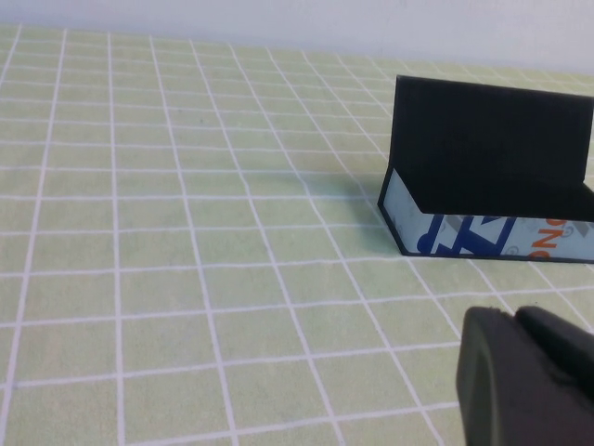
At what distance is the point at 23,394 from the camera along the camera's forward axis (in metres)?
0.259

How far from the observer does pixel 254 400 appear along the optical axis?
0.906 feet

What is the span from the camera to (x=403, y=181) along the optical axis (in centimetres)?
41.4

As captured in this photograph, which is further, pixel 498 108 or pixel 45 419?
pixel 498 108

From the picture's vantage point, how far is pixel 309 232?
1.329ft

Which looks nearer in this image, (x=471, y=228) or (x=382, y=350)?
(x=382, y=350)

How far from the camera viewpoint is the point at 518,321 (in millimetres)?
111

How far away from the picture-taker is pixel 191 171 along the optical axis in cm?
45.1

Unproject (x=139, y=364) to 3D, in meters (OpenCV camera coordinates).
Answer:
(-0.077, 0.068, 0.284)

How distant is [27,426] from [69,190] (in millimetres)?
198

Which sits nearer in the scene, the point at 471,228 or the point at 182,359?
the point at 182,359

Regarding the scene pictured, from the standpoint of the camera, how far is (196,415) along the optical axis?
0.264 m

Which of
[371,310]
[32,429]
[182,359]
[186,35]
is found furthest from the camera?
[186,35]

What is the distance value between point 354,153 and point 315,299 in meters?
0.219

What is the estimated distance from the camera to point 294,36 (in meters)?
0.762

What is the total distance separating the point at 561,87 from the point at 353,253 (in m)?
0.570

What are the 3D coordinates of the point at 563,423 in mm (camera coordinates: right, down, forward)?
(37, 26, 77)

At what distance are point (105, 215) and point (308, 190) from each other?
160 mm

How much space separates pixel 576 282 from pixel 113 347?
0.314 metres

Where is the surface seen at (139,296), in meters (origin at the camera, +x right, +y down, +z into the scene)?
(-0.089, 0.038, 0.323)

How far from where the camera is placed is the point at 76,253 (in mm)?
346

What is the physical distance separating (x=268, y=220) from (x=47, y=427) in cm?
20.8

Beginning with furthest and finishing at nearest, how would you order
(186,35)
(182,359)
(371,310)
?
1. (186,35)
2. (371,310)
3. (182,359)
